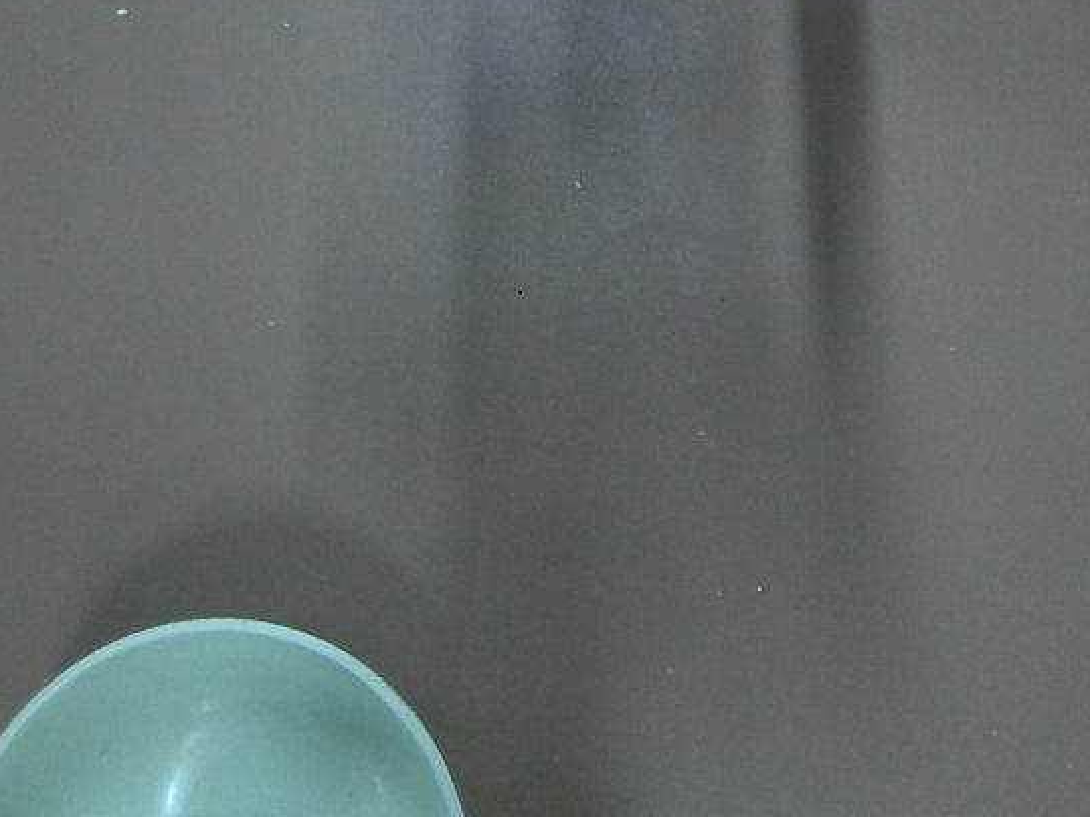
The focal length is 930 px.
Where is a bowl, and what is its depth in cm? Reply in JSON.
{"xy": [219, 716], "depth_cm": 28.9}
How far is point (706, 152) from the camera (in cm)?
33.3
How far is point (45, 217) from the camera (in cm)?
33.2
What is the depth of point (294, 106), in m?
0.339
